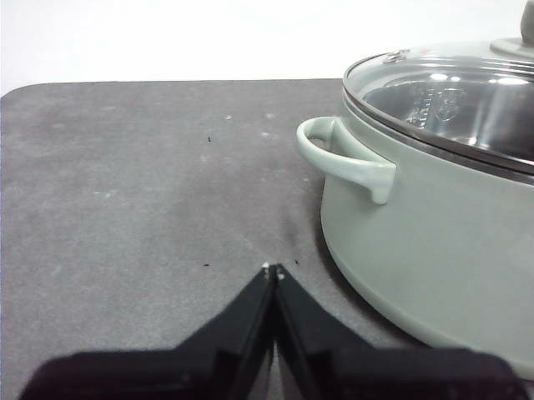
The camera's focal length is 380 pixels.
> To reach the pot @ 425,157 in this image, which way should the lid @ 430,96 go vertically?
Down
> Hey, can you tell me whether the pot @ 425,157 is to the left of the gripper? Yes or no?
No
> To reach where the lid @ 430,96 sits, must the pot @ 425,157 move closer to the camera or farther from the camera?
Farther
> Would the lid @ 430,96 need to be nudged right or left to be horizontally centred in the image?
Left
